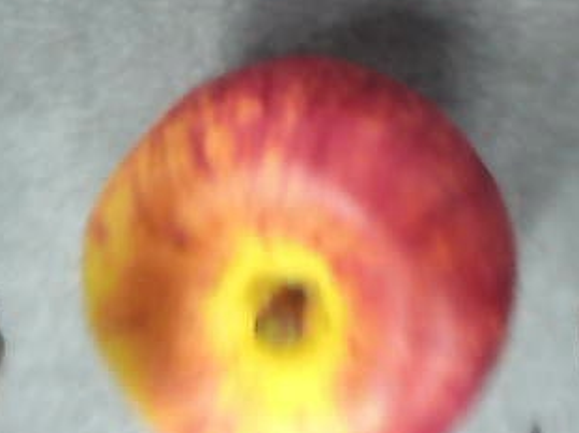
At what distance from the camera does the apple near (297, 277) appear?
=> 12.7cm
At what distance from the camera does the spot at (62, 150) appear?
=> 19.4cm
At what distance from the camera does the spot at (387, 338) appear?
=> 12.4cm
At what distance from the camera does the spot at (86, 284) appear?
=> 13.5cm
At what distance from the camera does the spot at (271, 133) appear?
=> 12.3cm
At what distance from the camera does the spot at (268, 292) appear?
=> 12.9cm
